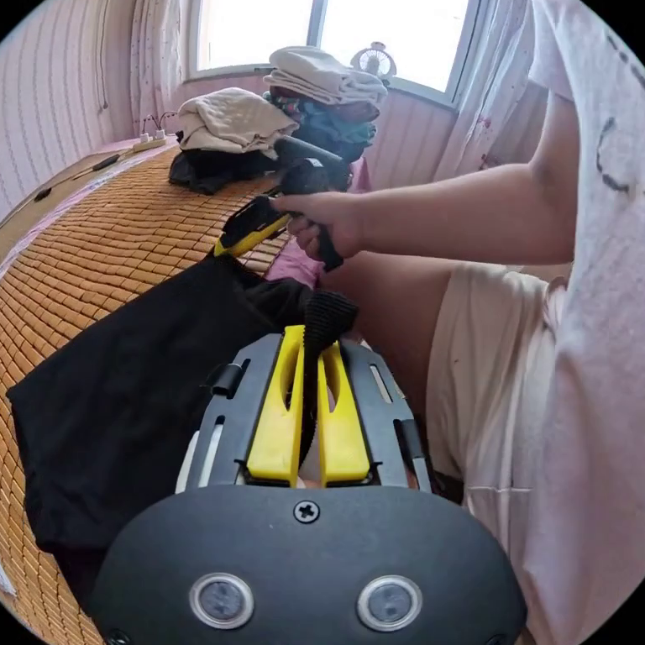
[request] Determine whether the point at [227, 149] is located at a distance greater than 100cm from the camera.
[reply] no
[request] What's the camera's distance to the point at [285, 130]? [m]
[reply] Its depth is about 0.679m.
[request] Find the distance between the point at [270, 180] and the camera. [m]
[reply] The depth is 0.739m.
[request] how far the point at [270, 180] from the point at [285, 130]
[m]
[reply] About 0.202m apart.
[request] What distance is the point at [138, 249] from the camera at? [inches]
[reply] I'd estimate 18.1in.
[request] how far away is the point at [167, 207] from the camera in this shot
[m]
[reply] Close to 0.581m.
